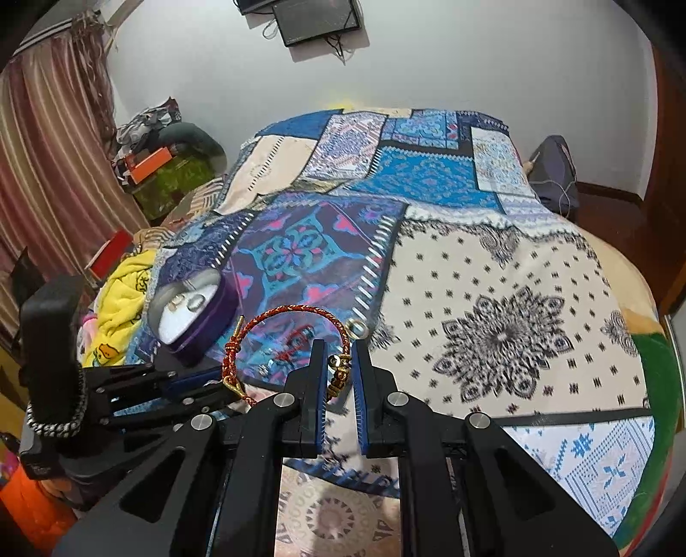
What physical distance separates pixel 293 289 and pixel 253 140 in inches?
24.58

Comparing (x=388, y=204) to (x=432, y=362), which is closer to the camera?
(x=432, y=362)

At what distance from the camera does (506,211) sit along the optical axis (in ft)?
1.097

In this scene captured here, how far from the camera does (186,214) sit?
3.310 ft

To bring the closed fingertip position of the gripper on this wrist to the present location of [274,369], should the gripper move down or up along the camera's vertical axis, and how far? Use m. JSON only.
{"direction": "down", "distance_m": 0.034}

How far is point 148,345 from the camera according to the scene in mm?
265

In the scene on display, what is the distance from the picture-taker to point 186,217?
999 millimetres

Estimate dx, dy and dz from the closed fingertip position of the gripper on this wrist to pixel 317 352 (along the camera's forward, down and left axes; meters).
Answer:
(-0.023, -0.008, 0.008)

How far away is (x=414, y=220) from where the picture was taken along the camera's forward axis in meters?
0.276

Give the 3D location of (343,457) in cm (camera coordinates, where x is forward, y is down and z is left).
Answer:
(15.0, 11.6, -0.6)

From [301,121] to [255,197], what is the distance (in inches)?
12.66

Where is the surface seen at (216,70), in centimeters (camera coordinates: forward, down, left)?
(110.1, -129.8, 71.8)

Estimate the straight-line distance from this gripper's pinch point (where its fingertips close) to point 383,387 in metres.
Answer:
0.043

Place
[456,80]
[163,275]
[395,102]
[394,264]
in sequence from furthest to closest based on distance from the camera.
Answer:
1. [395,102]
2. [456,80]
3. [163,275]
4. [394,264]

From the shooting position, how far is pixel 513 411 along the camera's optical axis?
0.110 m

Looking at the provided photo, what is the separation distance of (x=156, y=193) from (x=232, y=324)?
1.627 m

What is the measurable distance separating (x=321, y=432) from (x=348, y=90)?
59.19 inches

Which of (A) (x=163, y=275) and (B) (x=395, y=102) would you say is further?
(B) (x=395, y=102)

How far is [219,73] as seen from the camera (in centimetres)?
111.2

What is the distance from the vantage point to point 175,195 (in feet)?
3.735

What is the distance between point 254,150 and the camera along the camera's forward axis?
2.087 ft

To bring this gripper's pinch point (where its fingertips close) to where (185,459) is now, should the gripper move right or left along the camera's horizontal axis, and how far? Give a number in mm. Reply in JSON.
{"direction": "left", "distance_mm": 39}

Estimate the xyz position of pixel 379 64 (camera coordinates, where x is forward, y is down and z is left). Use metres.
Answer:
(0.977, -1.101, -0.227)

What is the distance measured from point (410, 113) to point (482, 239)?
23.32 inches

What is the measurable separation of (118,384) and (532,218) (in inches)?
17.78

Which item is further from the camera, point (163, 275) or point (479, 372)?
point (163, 275)

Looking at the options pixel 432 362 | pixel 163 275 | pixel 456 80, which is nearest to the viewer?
pixel 432 362
